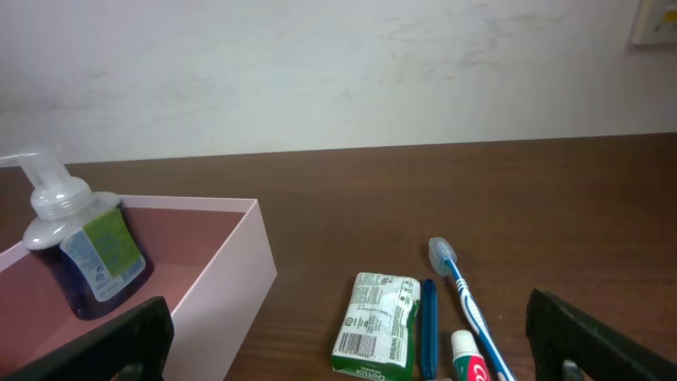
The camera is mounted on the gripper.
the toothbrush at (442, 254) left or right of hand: Right.
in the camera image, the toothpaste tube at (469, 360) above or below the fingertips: Below.
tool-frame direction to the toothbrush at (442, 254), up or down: Down.
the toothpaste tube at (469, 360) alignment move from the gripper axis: Right by 8.9 centimetres / down by 12.8 centimetres.
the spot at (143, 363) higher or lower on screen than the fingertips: Lower.
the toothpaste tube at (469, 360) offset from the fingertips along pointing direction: 9.0 centimetres.
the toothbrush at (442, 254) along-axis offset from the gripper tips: 19.9 centimetres.
